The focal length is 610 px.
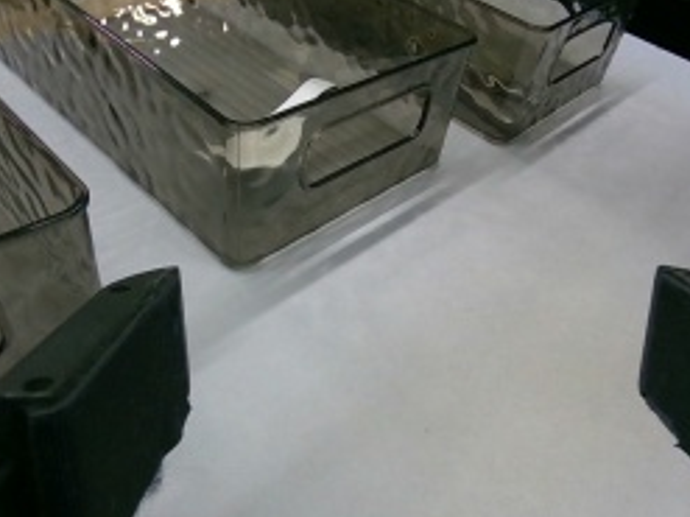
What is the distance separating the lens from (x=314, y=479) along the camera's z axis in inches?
8.15

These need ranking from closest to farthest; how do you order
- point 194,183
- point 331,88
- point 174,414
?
1. point 174,414
2. point 194,183
3. point 331,88

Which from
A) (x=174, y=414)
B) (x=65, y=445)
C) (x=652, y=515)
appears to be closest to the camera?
(x=65, y=445)

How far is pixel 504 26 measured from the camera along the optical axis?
1.089 ft

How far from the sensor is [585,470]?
22.1 cm

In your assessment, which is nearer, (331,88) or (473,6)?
(473,6)

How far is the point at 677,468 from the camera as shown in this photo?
22.6 centimetres

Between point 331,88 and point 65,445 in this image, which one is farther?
point 331,88

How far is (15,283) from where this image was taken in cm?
17.8

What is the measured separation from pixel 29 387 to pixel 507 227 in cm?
28.1

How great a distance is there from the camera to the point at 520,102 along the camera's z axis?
0.357 metres

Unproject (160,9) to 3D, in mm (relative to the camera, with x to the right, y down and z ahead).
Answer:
(-132, -179, 440)

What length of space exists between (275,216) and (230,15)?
9.40 inches

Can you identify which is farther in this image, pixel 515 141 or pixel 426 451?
pixel 515 141

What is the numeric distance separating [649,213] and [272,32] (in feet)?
0.876

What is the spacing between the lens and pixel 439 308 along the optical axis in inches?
10.65

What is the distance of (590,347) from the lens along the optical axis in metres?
0.264

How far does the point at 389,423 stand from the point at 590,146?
25.4 cm

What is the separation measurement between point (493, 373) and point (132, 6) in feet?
1.181

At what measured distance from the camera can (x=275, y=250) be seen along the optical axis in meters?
0.280

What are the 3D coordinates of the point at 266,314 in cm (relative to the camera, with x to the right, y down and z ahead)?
(-3.2, 2.3, 25.6)

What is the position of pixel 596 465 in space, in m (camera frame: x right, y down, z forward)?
(0.095, 0.078, 0.223)

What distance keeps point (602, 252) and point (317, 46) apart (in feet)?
0.704
